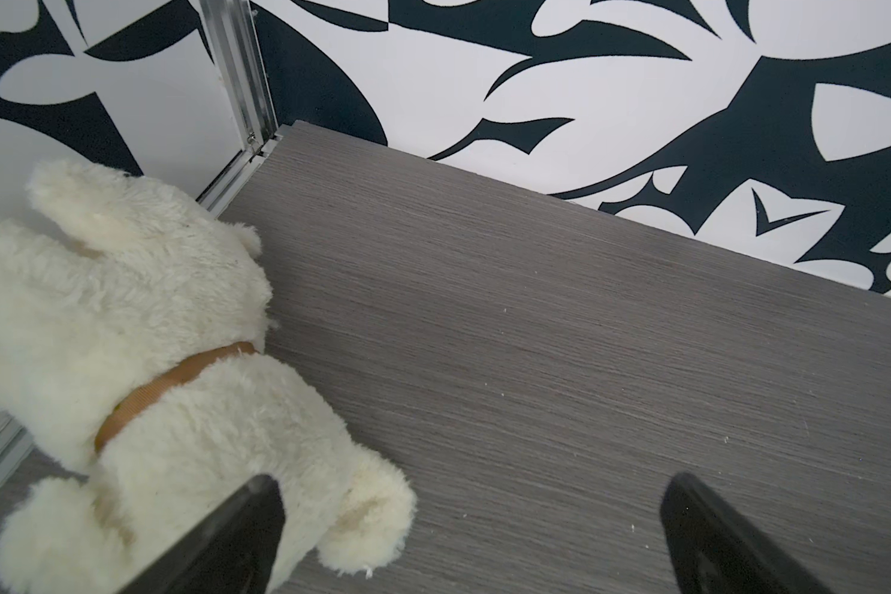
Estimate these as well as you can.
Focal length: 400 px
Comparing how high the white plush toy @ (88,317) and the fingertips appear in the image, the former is higher.
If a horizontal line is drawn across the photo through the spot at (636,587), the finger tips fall above it.
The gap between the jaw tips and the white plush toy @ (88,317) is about 0.20 meters.
